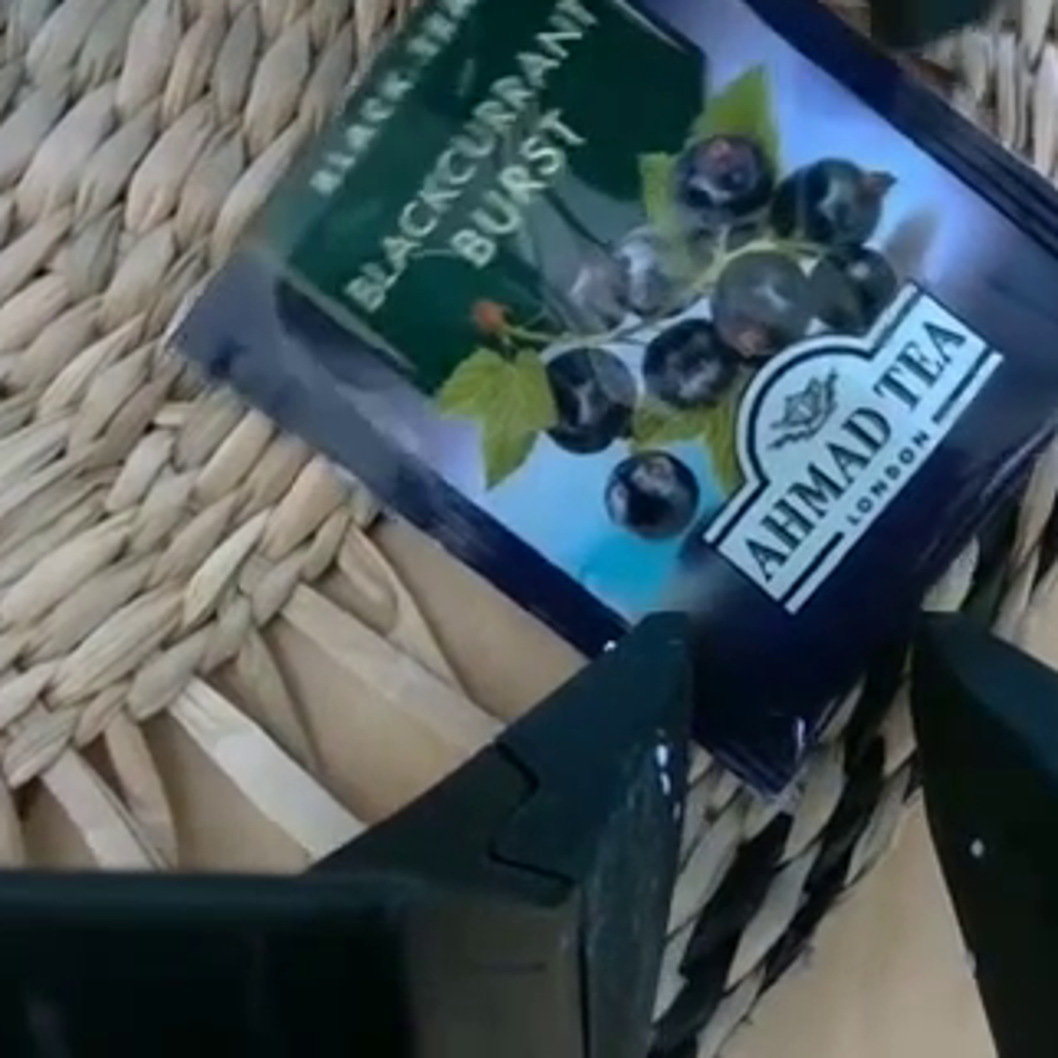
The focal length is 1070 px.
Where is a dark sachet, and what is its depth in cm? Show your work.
Position in the image: (678, 313)
Opposite edges: (370, 73), (960, 544)
Span in pixels = sqrt((960 - 370)^2 + (544 - 73)^2) = 755 px
Physical span: about 7.5 cm
Depth = focal length * physical span / span in pixels = 1070 * 7.5 / 755 = 10.6 cm
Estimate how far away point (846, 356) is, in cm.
10.5
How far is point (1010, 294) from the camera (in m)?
0.104
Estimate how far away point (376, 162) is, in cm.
10.7
